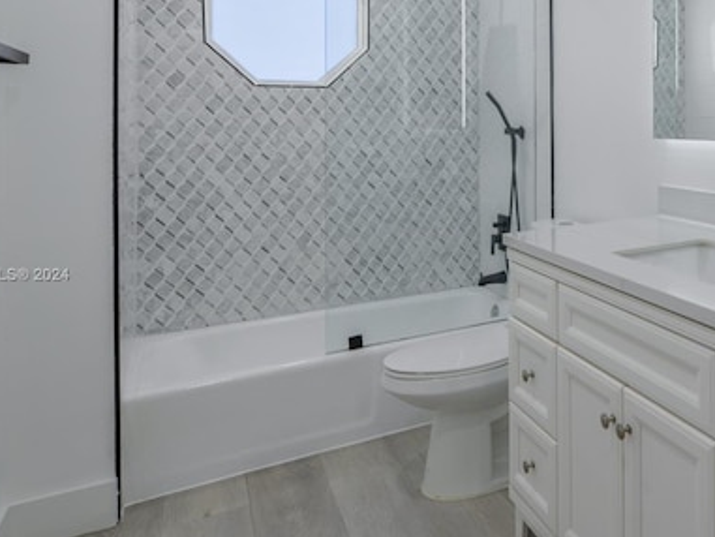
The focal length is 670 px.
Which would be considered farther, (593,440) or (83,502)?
(83,502)

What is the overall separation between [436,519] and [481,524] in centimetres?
15

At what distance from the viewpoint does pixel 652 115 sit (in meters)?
2.21

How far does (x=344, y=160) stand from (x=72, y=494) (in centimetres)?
154

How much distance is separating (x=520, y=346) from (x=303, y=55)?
2083 millimetres

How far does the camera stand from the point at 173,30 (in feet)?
9.94

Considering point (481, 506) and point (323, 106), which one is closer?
point (481, 506)

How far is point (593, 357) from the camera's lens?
1423 mm

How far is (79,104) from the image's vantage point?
206cm

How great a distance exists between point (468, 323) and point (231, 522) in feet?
4.15

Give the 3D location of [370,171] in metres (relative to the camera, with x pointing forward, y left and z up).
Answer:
(2.87, -0.06, 0.41)

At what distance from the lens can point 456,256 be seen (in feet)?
9.98

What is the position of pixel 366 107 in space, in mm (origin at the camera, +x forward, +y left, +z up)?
(2803, -45, 667)

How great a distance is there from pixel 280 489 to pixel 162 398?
51cm

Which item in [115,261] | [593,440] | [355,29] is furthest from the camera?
[355,29]

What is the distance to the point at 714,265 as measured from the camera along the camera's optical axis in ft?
5.52

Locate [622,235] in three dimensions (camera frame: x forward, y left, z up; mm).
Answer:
(1808, -743, 92)

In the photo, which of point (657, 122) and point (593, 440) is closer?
point (593, 440)

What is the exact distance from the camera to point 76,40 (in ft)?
6.70

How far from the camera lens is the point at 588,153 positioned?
104 inches

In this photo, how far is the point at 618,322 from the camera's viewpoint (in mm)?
1322

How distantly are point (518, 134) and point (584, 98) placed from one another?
39 cm

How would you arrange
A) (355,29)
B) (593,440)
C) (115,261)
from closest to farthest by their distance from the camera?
(593,440) < (115,261) < (355,29)
